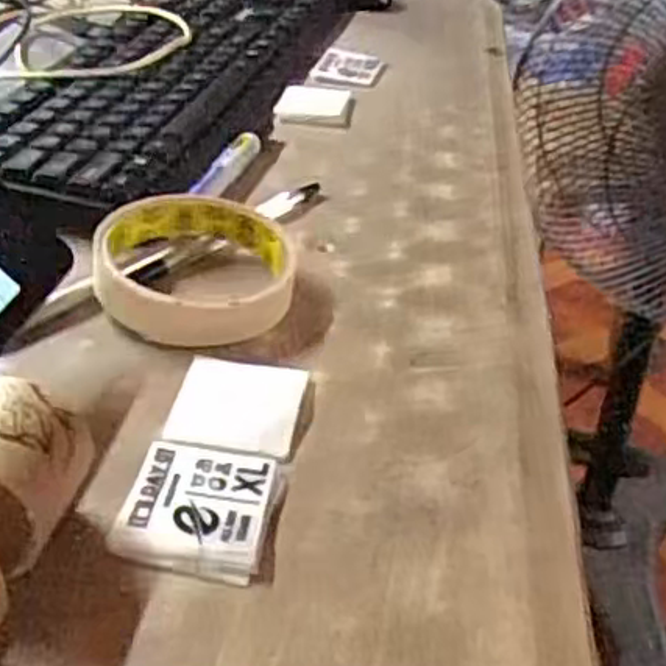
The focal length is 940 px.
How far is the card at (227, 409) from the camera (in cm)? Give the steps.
Edge pixels: (174, 399), (304, 425)
Actual size ≈ 4.8 cm
Size in pixels = √((304 - 174)² + (425 - 399)²) = 133 px
Distance from the camera = focal length × actual size / size in pixels = 940 × 4.8 / 133 = 33.9 cm
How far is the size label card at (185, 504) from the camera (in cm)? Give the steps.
Edge pixels: (126, 495), (268, 527)
Actual size ≈ 4.5 cm
Size in pixels = √((268 - 126)² + (527 - 495)²) = 146 px
Distance from the camera = focal length × actual size / size in pixels = 940 × 4.5 / 146 = 29.0 cm
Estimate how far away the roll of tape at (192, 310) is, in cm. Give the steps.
Edge pixels: (92, 271), (297, 271)
Actual size ≈ 8.8 cm
Size in pixels = 297 - 92 = 205 px
Distance from the camera = focal length × actual size / size in pixels = 940 × 8.8 / 205 = 40.4 cm
